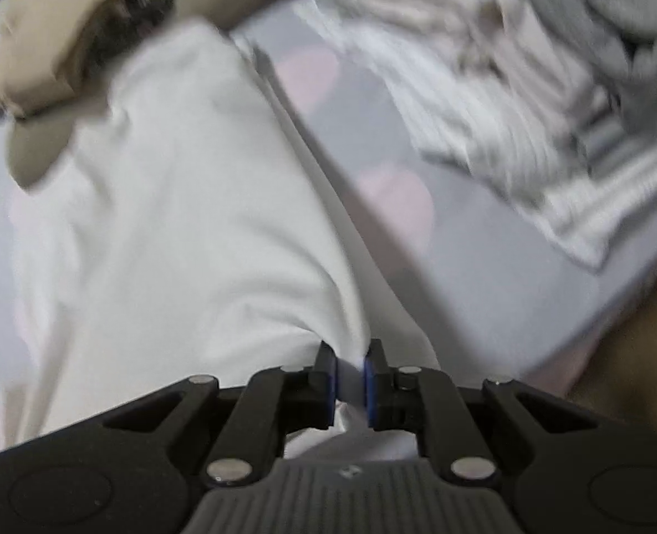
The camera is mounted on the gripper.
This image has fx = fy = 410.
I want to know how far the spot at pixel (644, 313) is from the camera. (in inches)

25.6 inches or so.

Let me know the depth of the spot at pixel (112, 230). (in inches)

About 11.7 inches from the camera.

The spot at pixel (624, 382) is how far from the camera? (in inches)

It's roughly 24.8 inches from the lens.

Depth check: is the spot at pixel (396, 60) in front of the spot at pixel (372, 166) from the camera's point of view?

yes

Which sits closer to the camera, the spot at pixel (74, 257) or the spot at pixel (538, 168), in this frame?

The spot at pixel (538, 168), I think.

